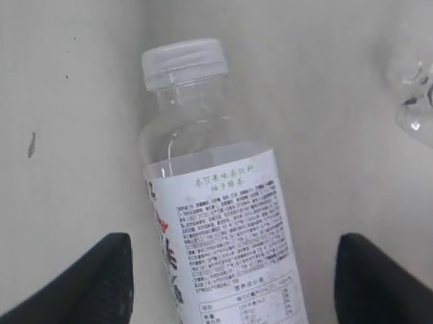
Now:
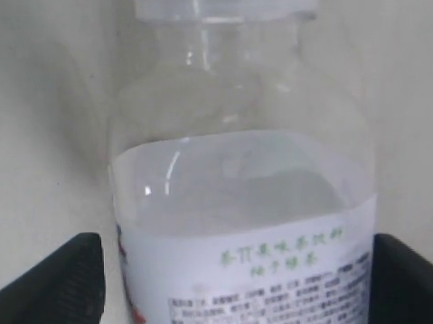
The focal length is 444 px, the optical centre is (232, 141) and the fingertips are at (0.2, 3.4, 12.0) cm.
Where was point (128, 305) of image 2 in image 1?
[159, 224]
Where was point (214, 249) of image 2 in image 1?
[192, 178]
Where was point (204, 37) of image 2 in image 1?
[177, 91]
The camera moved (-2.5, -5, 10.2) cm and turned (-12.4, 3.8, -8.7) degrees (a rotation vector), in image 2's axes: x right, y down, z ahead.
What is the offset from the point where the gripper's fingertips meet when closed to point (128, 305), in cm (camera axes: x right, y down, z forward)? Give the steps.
In image 1: (159, 224)
Lens distortion: small
Corrected for the turn = (159, 224) rotated by (12.4, -3.8, 8.7) degrees = (125, 114)
Disparity in y = 114 - 305 = -191 px
Pixels from centre = 114 - 141 = -27 px
Depth = (focal length * move down - pixels from centre * move ahead) / disparity = (444 * (-5) - (-27) * 10.2) / (-191) = (-2220 - (-275.4)) / (-191) = -1944.6 / (-191) = 10.2 cm
Right of the camera = (x - centre x) * depth / focal length = (128 - 232) * 10.2 / 444 = -2.4 cm
Down from the camera = (y - centre y) * depth / focal length = (305 - 141) * 10.2 / 444 = 3.8 cm
Offset = (right, down, depth) - fingertips = (-2.4, 3.8, 10.2) - (0.2, 3.4, 12.0) = (-2.6, 0.4, -1.8) cm
Between the fingers? maybe
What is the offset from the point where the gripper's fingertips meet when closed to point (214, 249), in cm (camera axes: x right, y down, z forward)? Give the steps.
In image 1: (192, 178)
Lens distortion: small
Corrected for the turn = (192, 178) rotated by (12.4, -3.8, 8.7) degrees = (164, 73)
Disparity in y = 73 - 249 = -176 px
Pixels from centre = 73 - 141 = -68 px
Depth = (focal length * move down - pixels from centre * move ahead) / disparity = (444 * (-5) - (-68) * 10.2) / (-176) = (-2220 - (-693.6)) / (-176) = -1526.4 / (-176) = 8.7 cm
Right of the camera = (x - centre x) * depth / focal length = (214 - 232) * 8.7 / 444 = -0.4 cm
Down from the camera = (y - centre y) * depth / focal length = (249 - 141) * 8.7 / 444 = 2.1 cm
Offset = (right, down, depth) - fingertips = (-0.4, 2.1, 8.7) - (0.2, 3.4, 12.0) = (-0.6, -1.3, -3.3) cm
Between the fingers? no
